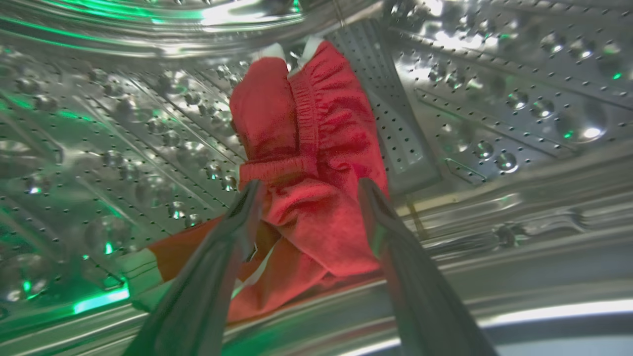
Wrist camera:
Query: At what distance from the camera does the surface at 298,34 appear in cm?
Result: 28.4
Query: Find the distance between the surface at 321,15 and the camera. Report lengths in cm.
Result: 27.5
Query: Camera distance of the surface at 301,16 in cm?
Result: 27.3
